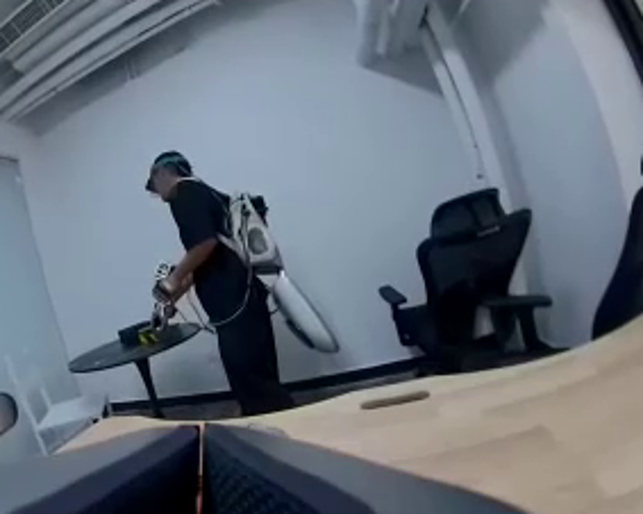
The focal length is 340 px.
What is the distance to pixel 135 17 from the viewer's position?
175.1 cm

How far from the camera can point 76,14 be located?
1.505 meters

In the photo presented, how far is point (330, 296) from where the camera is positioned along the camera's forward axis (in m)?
2.185

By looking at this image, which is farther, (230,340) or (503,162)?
(503,162)

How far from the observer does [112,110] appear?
6.927 ft

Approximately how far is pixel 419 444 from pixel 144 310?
2.185 meters

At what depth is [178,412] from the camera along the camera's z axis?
2162mm

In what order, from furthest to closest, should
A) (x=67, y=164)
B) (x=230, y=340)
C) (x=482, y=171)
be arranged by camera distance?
(x=67, y=164) → (x=482, y=171) → (x=230, y=340)

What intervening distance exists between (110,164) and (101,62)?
762 mm

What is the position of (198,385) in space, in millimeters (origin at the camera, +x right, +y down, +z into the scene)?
(-820, 923, 2230)

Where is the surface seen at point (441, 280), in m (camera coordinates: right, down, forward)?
(0.482, 0.093, 1.429)

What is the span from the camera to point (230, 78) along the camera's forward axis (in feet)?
6.921

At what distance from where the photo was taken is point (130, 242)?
212.9cm

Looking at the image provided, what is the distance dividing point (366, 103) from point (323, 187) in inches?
23.30

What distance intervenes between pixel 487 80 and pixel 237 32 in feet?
5.215

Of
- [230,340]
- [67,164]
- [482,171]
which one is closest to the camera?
[230,340]

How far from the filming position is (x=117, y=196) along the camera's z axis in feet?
6.934

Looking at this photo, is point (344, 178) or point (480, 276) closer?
point (480, 276)

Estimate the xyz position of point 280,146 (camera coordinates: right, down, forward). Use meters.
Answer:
(-0.234, -0.697, 2.131)

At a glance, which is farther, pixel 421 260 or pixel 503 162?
pixel 503 162

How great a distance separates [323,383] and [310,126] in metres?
1.629

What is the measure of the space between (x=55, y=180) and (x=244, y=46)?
69.96 inches

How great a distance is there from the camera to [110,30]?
168.3 centimetres
